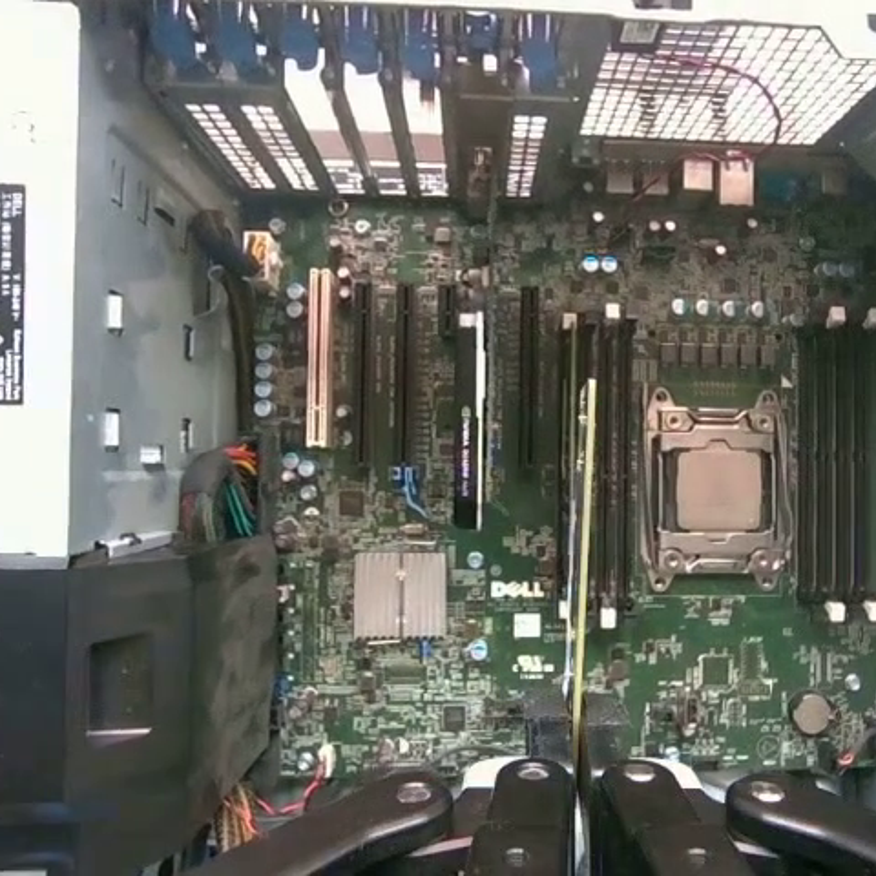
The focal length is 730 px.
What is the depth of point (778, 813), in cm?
10.4
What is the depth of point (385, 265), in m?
0.36
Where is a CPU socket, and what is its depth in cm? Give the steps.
Pixel: (714, 519)
Edge pixels: (716, 409), (716, 573)
Size in the image = 573 - 409 = 164 px
Physical size ≈ 8.3 cm
Distance from the camera = focal length · physical size / size in the image = 730 · 8.3 / 164 = 36.9 cm
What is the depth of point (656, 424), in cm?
36.8
